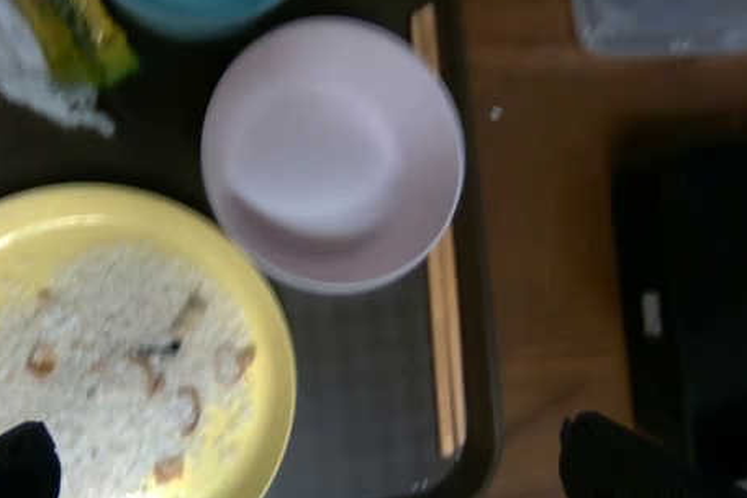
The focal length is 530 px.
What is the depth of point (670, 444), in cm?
29.3
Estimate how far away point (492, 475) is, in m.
0.291
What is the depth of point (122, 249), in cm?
25.4
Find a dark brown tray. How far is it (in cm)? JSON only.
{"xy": [382, 472], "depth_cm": 28.4}
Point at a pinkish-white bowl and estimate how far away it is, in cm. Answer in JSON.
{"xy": [335, 135], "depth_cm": 27.9}
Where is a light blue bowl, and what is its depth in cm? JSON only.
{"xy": [195, 2], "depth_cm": 26.5}
